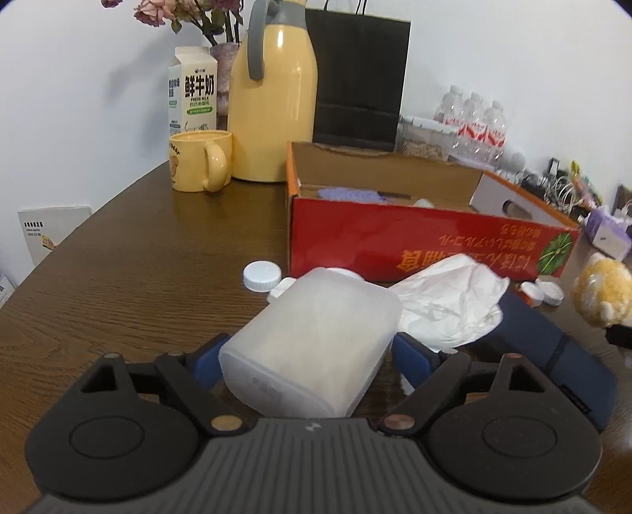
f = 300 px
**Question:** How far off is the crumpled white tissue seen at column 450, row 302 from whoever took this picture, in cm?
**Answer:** 18.7

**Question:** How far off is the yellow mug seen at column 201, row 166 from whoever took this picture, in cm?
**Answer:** 36.4

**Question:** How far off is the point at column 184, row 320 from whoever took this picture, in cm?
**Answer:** 18.7

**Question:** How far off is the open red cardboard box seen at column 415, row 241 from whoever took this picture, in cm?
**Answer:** 21.9

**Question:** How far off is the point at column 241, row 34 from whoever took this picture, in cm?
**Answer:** 42.1

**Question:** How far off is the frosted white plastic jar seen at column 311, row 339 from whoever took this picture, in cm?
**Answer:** 12.7

